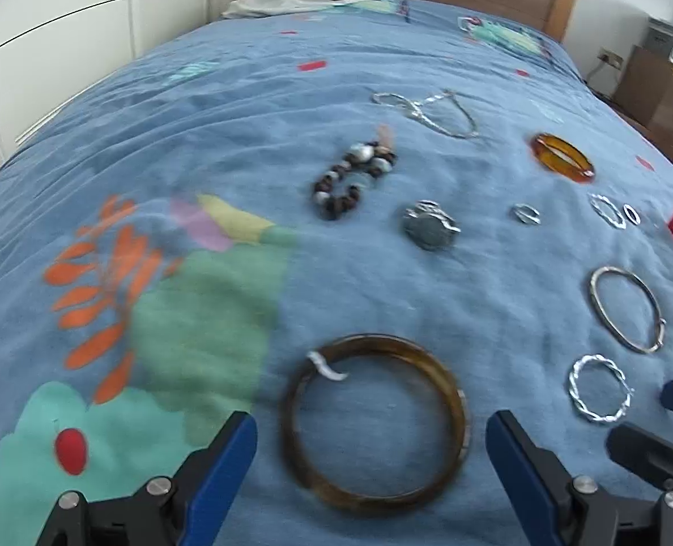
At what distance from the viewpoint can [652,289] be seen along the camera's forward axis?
178 millimetres

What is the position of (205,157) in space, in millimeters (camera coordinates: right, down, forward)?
(-98, -88, 237)

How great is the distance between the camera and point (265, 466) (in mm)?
113

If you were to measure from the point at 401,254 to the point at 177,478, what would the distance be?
14.9 cm

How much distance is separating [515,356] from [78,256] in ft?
0.855

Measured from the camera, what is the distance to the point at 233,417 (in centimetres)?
10.4

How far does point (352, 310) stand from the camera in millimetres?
158

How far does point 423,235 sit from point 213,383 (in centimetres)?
13.5

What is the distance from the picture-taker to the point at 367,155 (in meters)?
0.236

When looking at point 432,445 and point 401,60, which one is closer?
point 432,445

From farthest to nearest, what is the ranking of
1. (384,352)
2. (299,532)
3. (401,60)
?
(401,60), (384,352), (299,532)

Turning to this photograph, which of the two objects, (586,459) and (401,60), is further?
(401,60)

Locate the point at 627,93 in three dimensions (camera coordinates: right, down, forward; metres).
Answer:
(1.530, -1.086, 1.220)

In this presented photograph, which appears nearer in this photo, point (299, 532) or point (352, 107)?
point (299, 532)

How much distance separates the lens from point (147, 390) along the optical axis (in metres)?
0.132

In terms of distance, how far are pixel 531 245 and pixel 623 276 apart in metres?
0.080

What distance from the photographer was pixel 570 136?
361 mm

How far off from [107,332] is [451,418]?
168 mm

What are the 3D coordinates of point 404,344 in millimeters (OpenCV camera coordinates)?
(29, 30, 145)

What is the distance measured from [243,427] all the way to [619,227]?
30.7 centimetres

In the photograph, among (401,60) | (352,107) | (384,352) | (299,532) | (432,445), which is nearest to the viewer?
(299,532)

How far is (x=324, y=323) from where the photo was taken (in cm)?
15.3

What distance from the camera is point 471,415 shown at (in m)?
0.128
